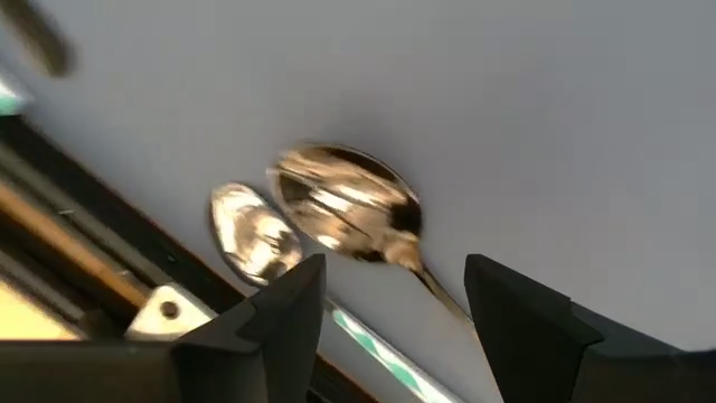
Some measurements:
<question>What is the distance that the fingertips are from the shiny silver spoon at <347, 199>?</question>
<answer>3.4 cm.</answer>
